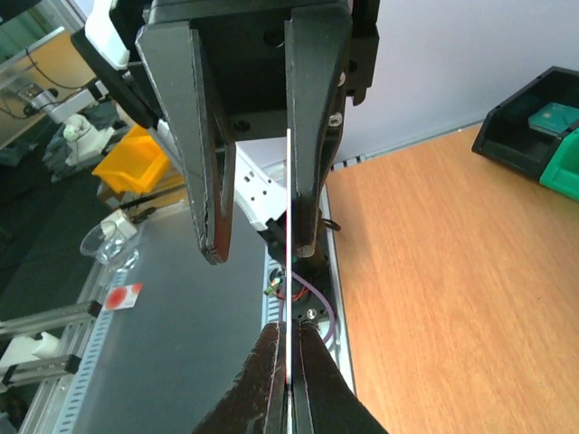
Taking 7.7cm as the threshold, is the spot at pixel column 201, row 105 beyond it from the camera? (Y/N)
Y
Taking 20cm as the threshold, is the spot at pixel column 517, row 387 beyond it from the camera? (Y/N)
Y
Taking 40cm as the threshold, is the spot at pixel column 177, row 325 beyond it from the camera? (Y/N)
Y
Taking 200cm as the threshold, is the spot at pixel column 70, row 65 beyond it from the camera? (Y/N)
N
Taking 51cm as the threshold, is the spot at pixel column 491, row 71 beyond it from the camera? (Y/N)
Y
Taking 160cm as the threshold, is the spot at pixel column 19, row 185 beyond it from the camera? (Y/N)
Y
